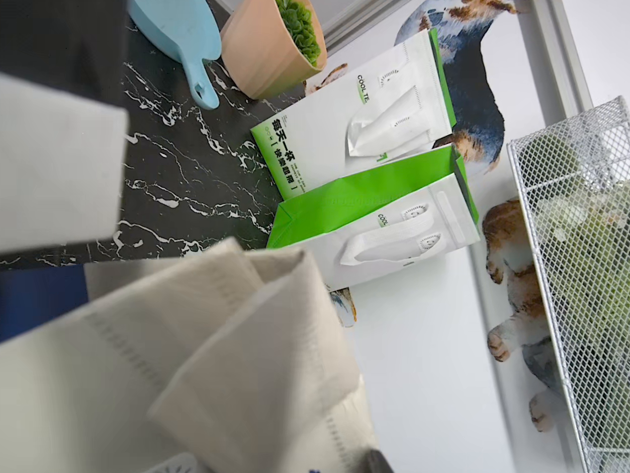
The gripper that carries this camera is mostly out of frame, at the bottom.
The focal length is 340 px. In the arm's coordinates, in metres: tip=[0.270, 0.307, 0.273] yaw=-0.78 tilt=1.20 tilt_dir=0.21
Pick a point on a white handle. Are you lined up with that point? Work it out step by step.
White handle: at (411, 228)
Spot straight below the gripper: (310, 468)
Offset right in the image ~ 0.253 m
Offset up in the image ~ 0.219 m
Image right, in the arm's axes = (cos(yaw), sin(yaw)) = (cos(-0.78), sin(-0.78)) = (0.711, -0.703)
Image up, in the arm's axes = (-sin(yaw), cos(yaw)) = (0.703, 0.711)
Move = offset right * image right + offset up * image up = 0.253 * (0.711, -0.703) + 0.219 * (0.703, 0.711) = (0.334, -0.022) m
Target = tip + move = (0.270, 0.307) + (0.334, -0.022) = (0.604, 0.285) m
Distance to move = sqrt(0.334**2 + (-0.022)**2) = 0.335 m
Lined up (within 0.02 m)? 0.335 >= 0.02, so no
